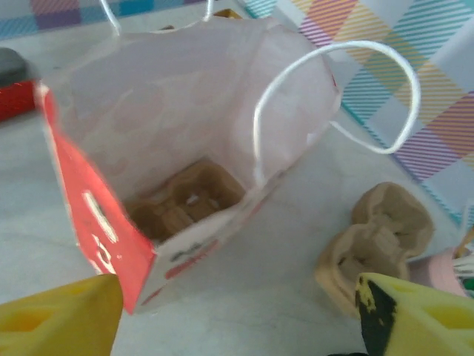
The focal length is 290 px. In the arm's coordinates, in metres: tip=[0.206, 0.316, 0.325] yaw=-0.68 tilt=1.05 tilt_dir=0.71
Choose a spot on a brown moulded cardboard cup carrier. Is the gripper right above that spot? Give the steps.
Brown moulded cardboard cup carrier: pixel (189, 204)
Going straight down, the gripper lands at: (162, 341)
Offset right in the image ≈ 0.015 m
Offset up in the image ≈ 0.170 m
Image right, in the arm's axes = (cos(yaw), sin(yaw)) = (cos(-0.68), sin(-0.68)) = (0.778, -0.629)
Image up, in the arm's axes = (-sin(yaw), cos(yaw)) = (0.629, 0.778)
Move = offset right × image right + offset up × image up = 0.015 × (0.778, -0.629) + 0.170 × (0.629, 0.778) = (0.119, 0.123) m
Goal = tip + move = (0.206, 0.316) + (0.119, 0.123) = (0.325, 0.439) m
Length of the move = √(0.119² + 0.123²) = 0.171 m
Lined up (within 0.02 m)? 0.171 ≥ 0.02, so no
